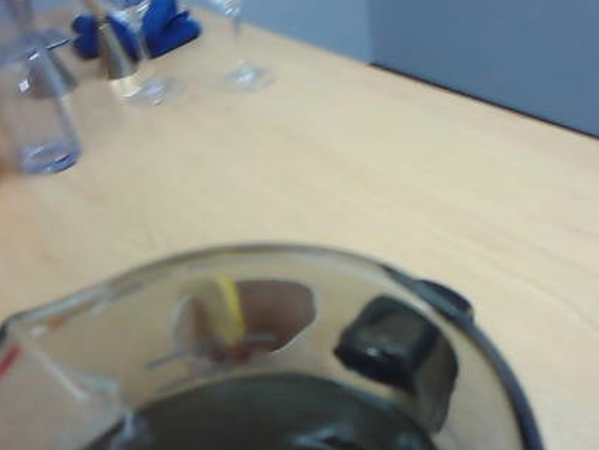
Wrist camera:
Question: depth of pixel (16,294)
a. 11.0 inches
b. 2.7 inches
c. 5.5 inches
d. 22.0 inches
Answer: d.

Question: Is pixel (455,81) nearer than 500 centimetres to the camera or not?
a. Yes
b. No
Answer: a.

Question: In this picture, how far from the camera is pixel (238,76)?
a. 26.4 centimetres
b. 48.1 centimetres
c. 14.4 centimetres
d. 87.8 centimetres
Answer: d.

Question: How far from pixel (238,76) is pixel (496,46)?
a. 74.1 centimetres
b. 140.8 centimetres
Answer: b.

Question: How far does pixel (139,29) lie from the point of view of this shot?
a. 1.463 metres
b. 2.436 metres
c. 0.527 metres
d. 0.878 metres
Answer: d.

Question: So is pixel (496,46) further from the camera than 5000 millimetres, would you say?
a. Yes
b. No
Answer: b.

